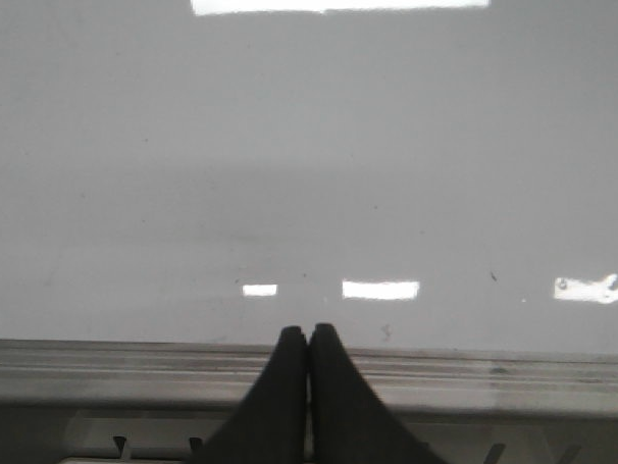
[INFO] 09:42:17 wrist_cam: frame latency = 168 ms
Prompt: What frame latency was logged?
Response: 168 ms

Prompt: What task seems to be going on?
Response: No clear task is visible; the gripper is just facing a plain, pale surface.

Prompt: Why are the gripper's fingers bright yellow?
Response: They aren't; they're black

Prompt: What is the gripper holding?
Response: Nothing visible

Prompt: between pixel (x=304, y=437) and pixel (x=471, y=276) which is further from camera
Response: pixel (x=471, y=276)

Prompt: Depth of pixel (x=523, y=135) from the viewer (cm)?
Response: 16.9

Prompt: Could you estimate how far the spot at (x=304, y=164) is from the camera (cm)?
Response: 16.8

